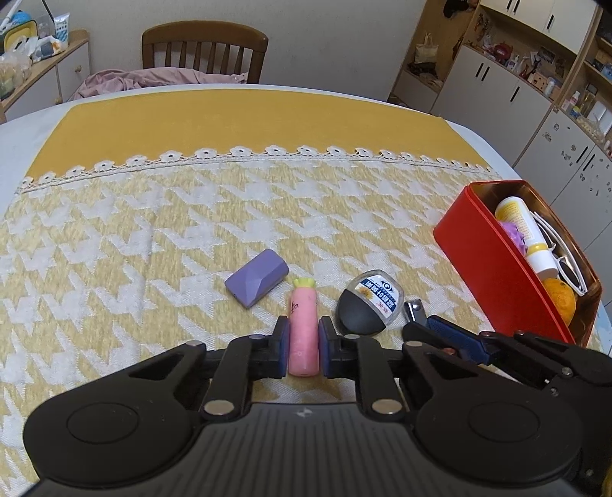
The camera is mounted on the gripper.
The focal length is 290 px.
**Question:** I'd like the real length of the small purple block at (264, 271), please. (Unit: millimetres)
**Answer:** Estimated 38 millimetres.

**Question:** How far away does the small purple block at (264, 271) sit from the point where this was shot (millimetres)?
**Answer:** Estimated at 175 millimetres.

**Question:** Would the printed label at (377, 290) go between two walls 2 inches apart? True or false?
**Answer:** True

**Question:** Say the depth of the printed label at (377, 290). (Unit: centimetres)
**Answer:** Estimated at 18 centimetres.

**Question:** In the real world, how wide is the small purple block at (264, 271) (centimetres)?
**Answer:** I'd estimate 2 centimetres.

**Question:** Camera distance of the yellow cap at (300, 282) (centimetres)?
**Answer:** Maybe 18 centimetres.

